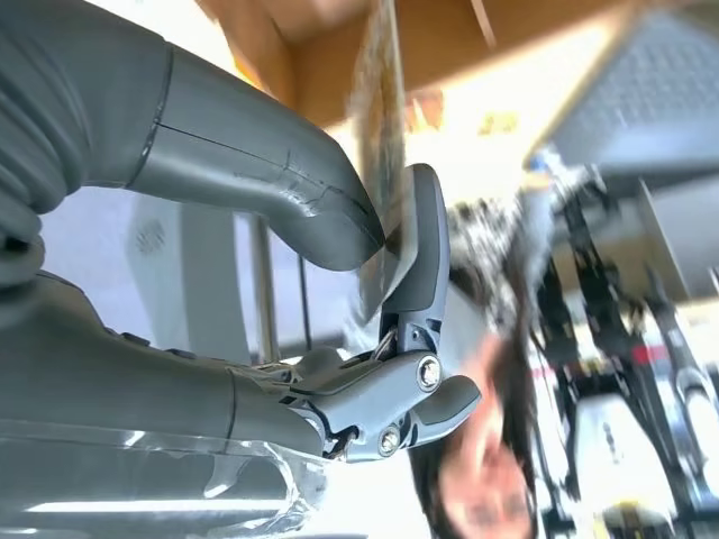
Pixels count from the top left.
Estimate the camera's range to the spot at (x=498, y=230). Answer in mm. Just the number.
950
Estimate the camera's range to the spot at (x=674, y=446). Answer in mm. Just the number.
1695
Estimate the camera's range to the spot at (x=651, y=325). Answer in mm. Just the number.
1909
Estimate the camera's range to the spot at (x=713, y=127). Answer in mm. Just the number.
553
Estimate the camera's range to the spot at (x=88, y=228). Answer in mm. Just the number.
2363
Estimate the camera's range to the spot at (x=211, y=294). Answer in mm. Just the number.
1247
